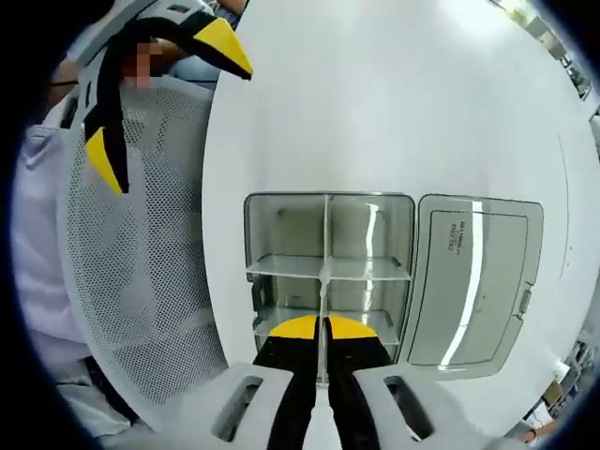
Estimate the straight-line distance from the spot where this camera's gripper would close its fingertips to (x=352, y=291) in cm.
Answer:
5.1

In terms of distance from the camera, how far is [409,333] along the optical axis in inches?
5.12

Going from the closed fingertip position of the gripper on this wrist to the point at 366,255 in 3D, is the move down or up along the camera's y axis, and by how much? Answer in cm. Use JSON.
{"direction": "up", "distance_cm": 3.2}

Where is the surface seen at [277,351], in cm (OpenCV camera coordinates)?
(-1.5, 5.0, 6.8)

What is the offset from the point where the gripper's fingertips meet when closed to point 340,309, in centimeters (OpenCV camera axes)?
(1.3, 2.2, 4.8)

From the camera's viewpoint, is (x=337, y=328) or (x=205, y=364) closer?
(x=337, y=328)

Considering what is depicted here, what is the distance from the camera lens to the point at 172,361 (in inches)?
6.18

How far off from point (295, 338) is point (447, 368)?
0.160 metres

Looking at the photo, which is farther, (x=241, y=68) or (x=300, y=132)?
(x=300, y=132)

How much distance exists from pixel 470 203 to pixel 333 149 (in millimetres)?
123

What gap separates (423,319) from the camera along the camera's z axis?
0.421 feet

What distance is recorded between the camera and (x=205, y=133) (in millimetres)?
193

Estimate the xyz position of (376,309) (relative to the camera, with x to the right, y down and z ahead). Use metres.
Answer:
(0.058, 0.078, 0.171)

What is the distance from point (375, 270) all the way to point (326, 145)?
0.114m

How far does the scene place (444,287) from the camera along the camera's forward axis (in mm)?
122

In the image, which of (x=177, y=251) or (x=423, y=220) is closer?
(x=423, y=220)

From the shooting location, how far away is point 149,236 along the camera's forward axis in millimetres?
159

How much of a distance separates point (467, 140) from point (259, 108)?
221 millimetres

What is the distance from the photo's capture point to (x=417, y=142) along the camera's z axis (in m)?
0.155

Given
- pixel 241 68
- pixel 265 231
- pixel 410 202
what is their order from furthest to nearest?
1. pixel 265 231
2. pixel 410 202
3. pixel 241 68

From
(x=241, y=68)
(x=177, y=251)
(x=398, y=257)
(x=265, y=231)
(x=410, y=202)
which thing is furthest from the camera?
(x=177, y=251)

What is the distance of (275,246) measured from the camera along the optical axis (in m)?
0.179

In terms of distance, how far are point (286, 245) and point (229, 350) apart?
0.165 m

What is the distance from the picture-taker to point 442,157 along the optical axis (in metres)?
0.153

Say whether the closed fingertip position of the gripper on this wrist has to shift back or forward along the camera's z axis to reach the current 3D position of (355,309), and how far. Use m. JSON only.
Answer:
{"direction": "forward", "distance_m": 0.046}

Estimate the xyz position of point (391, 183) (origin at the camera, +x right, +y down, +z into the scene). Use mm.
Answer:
(67, -40, 162)
